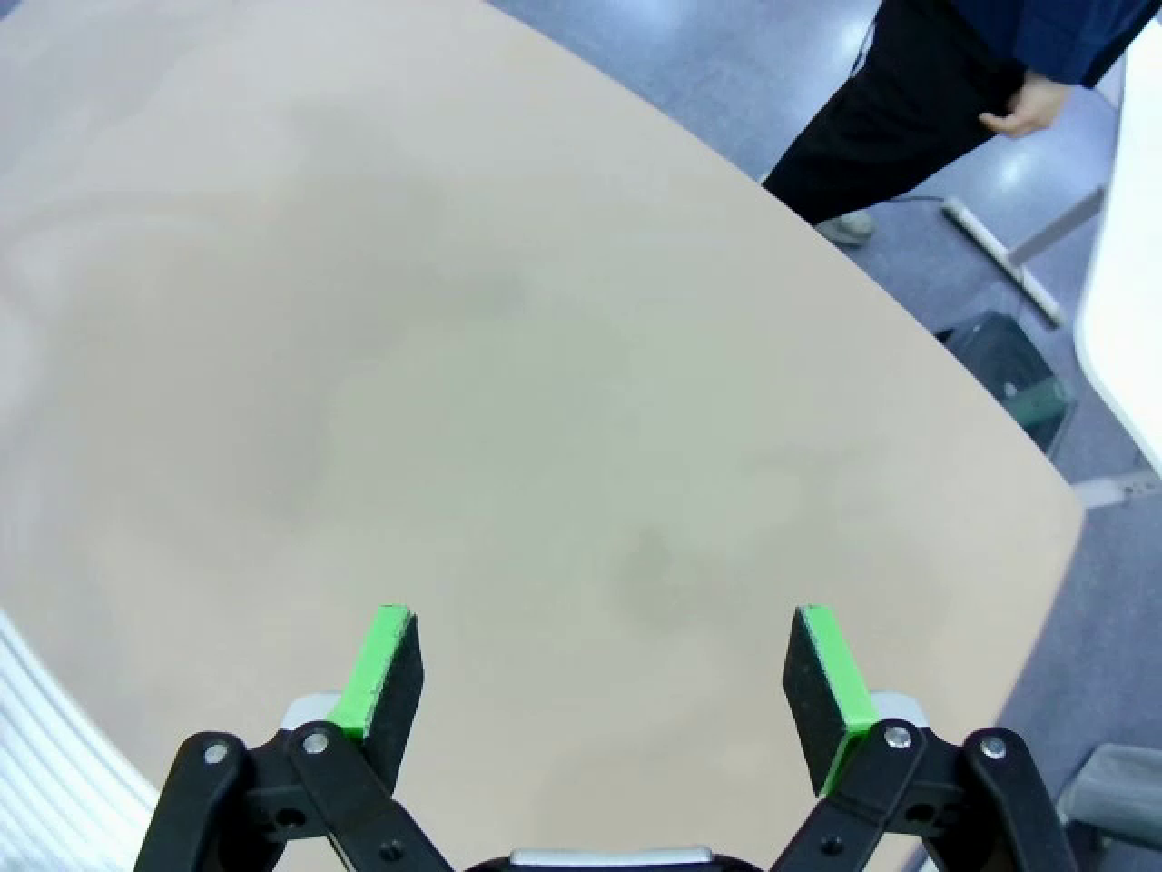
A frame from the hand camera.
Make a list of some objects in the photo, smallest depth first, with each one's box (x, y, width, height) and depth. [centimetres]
white table: [0, 0, 1082, 865]; 38.9 cm
black trash bin: [935, 311, 140, 143]; 101.5 cm
gray shoe: [815, 211, 60, 36]; 150.3 cm

